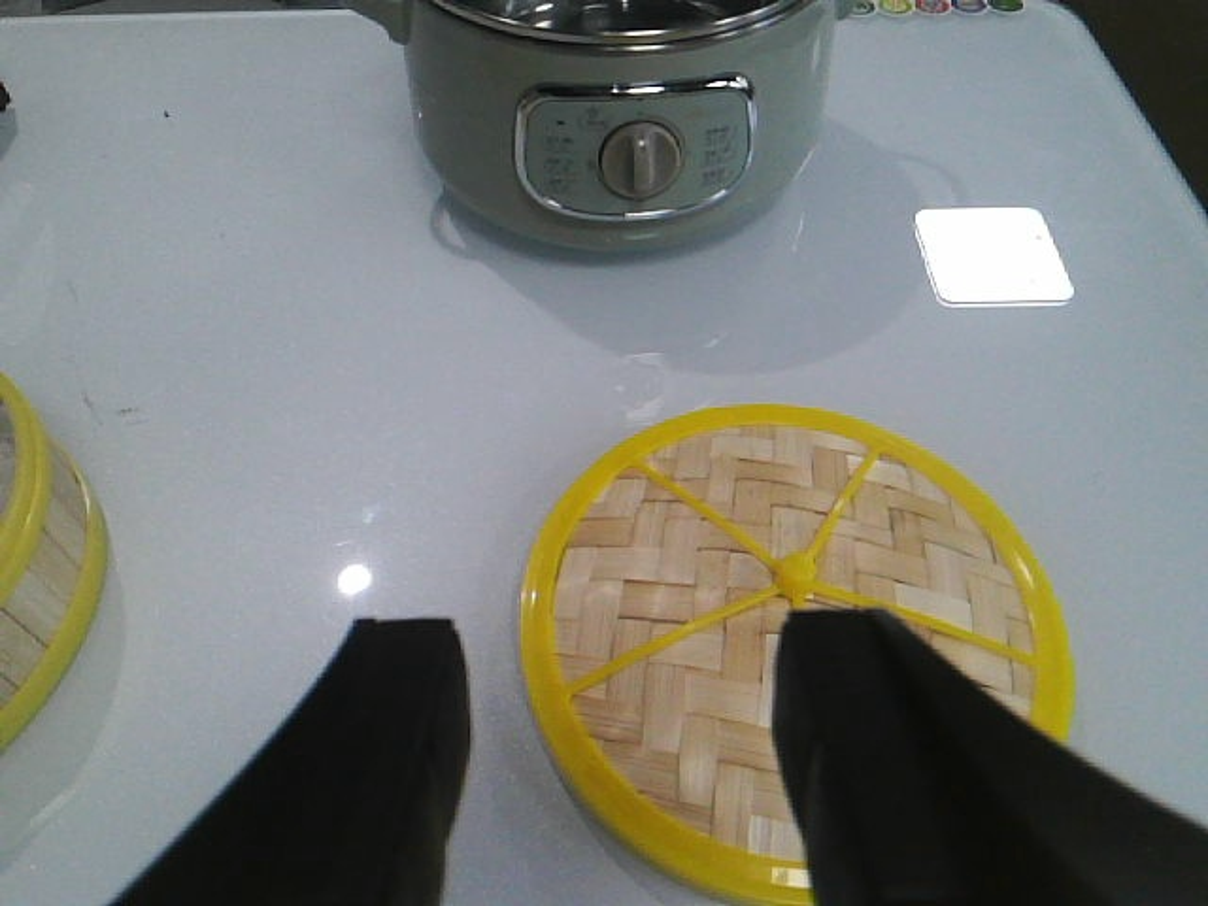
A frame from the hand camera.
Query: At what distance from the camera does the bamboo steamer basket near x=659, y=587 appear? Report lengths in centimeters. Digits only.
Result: 37.5
